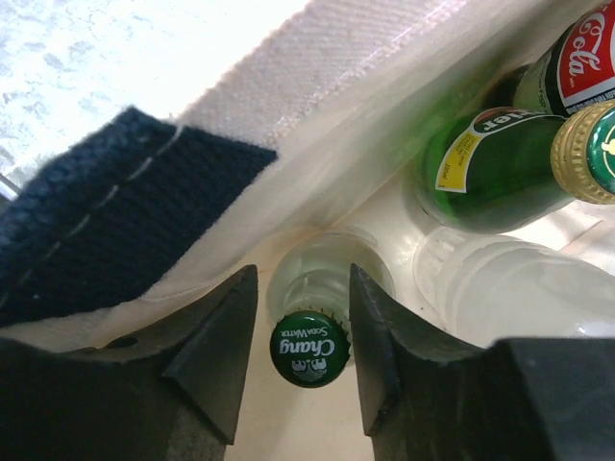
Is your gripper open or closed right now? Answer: It's partly open.
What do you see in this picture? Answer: My dark gripper fingers are on either side of a clear bottle with a green cap, inside a pale fabric-sided container that also holds a green glass bottle, a Coca-Cola item and another clear bottle or container.
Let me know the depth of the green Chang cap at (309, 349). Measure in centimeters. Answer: Depth: 12.6 cm.
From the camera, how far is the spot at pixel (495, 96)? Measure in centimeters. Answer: The camera is 24.9 cm from the spot at pixel (495, 96).
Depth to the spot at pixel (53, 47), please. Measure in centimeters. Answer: It's roughly 30.3 cm from the lens.
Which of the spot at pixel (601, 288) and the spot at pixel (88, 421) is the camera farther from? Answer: That's the spot at pixel (601, 288).
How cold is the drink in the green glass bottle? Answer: I can't tell its temperature from a photo.
